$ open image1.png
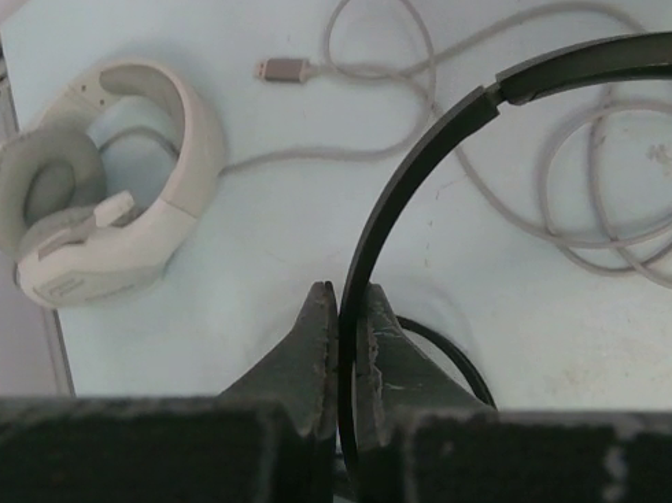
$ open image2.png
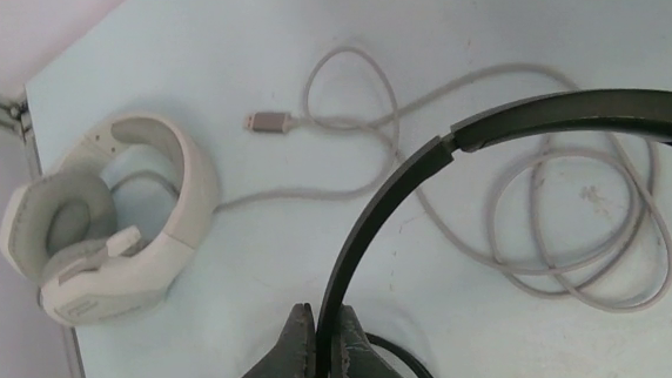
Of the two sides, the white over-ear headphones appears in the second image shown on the left.
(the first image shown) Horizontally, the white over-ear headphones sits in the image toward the left.
